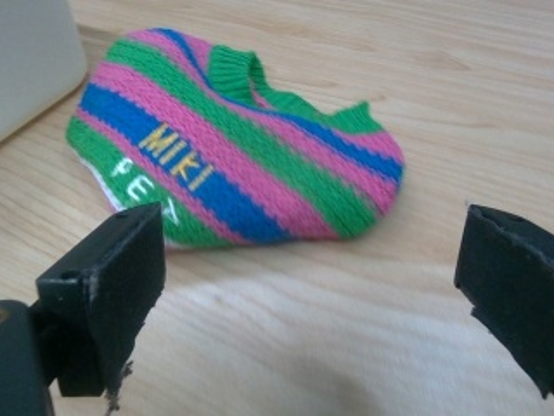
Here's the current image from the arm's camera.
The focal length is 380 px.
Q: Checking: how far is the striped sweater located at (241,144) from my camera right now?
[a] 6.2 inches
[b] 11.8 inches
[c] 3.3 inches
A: [a] 6.2 inches
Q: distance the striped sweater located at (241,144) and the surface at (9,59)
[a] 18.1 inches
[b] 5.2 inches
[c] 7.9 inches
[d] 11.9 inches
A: [b] 5.2 inches
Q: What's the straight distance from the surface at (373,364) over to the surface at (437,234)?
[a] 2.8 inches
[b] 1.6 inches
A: [a] 2.8 inches
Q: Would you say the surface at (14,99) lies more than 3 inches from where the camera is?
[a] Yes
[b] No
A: [a] Yes
